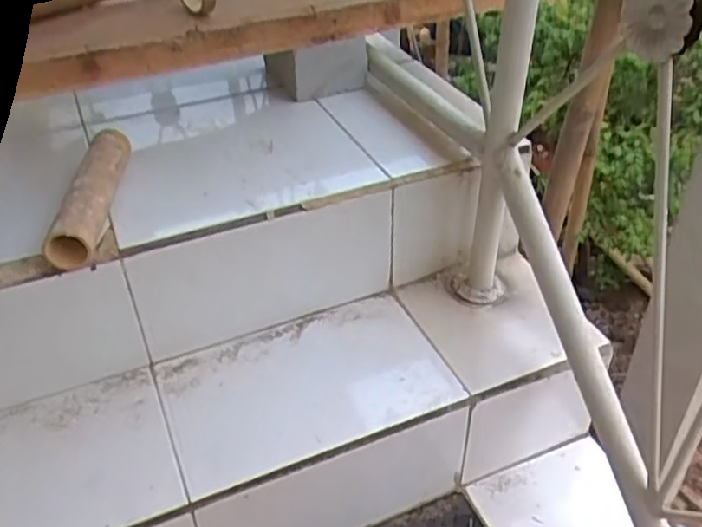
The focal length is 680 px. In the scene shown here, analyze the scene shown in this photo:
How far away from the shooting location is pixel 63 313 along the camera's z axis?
893mm

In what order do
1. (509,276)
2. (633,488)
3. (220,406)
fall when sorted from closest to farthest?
1. (633,488)
2. (220,406)
3. (509,276)

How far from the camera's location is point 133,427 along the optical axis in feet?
3.16

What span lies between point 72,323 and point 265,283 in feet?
0.91

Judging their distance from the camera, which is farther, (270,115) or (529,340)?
(270,115)

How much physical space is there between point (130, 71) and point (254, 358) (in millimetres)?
531

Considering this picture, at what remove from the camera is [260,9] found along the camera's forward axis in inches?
46.59

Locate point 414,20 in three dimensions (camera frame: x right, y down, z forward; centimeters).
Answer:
(12.4, -47.2, 132.2)

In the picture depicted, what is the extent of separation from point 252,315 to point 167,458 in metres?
0.24

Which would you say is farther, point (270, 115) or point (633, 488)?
point (270, 115)

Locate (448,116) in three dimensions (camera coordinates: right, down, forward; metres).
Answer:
(0.156, -0.236, 1.092)

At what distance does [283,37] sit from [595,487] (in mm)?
909

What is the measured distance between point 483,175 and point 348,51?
32.6cm

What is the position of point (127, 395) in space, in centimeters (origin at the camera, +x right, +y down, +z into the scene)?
(-31.5, 18.7, 96.3)

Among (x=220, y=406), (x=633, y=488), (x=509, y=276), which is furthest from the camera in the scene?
(x=509, y=276)

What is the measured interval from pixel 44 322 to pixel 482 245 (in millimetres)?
675

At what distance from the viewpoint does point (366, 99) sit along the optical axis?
1.21m

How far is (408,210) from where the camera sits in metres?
1.13

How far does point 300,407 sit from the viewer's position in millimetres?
1063

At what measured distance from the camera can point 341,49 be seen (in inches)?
46.17

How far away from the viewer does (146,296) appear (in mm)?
976

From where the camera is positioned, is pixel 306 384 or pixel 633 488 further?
pixel 306 384

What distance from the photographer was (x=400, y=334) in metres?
1.10
